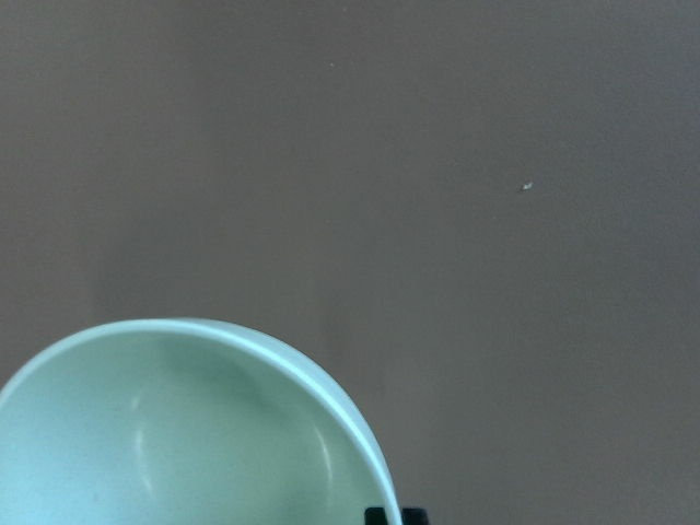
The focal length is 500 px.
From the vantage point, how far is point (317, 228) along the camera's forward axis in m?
0.22

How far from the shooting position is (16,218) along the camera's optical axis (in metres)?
0.28

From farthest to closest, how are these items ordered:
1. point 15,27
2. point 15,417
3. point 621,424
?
point 15,27
point 621,424
point 15,417

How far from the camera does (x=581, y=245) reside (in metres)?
0.19

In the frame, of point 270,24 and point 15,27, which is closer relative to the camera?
point 270,24

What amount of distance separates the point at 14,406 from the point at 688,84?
26.0cm

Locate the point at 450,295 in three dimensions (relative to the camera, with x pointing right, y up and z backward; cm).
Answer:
(4.2, -1.5, -21.1)

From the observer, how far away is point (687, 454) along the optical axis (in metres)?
0.19

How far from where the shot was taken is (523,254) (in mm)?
200

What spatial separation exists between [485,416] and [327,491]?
72mm

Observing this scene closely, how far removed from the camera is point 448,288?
0.21 m

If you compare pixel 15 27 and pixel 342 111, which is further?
pixel 15 27

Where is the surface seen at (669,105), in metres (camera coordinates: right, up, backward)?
(0.115, 0.056, -0.180)

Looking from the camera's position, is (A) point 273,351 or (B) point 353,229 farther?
(B) point 353,229

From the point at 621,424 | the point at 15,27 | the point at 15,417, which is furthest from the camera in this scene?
the point at 15,27

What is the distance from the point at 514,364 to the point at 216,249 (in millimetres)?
144

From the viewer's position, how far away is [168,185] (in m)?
0.24

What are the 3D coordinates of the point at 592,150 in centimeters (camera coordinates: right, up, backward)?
(9.1, 4.1, -18.9)

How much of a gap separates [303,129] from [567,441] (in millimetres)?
171

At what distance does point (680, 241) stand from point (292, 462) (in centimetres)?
16.7

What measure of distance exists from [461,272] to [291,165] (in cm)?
8.7

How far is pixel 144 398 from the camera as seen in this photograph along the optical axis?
0.617 ft

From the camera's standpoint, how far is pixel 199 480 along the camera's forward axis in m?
0.19
